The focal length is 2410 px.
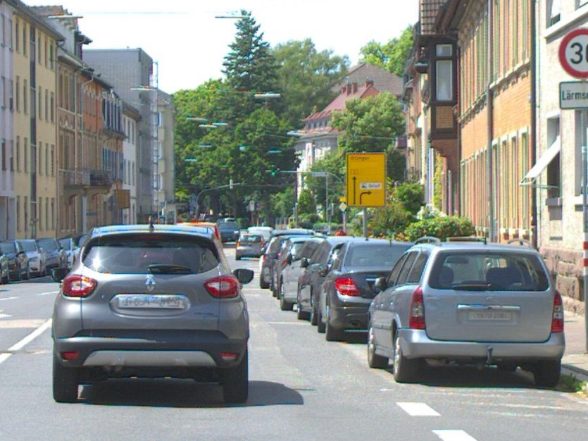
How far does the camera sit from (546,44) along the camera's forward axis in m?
48.1

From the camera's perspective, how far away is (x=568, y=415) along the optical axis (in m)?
20.2

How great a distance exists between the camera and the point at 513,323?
78.4 ft

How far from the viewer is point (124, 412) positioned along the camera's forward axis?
20.2m

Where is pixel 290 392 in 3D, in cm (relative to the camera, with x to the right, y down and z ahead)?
(-3, 164, 2322)

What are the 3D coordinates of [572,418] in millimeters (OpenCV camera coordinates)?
(2318, 1637, 20207)

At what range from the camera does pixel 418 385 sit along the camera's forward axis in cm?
2428

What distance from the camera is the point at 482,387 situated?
951 inches

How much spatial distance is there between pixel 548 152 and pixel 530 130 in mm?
3768

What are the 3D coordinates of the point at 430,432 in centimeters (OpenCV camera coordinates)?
(104, 161, 1848)

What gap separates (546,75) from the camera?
47.3m

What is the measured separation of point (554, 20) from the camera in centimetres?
4695

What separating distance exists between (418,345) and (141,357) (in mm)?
4937

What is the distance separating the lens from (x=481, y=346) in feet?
78.1
